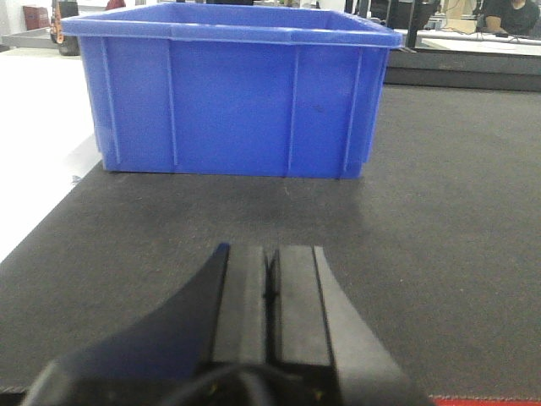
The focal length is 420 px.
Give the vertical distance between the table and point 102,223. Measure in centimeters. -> 0.0 centimetres
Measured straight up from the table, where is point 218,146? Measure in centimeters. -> 3.8 centimetres
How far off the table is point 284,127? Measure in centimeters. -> 6.5 centimetres
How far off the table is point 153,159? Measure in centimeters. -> 1.9 centimetres
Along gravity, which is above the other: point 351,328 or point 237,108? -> Point 351,328
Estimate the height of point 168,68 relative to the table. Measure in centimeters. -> 12.7 centimetres
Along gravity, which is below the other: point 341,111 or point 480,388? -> Point 480,388
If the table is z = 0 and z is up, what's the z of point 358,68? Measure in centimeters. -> 13.5 centimetres
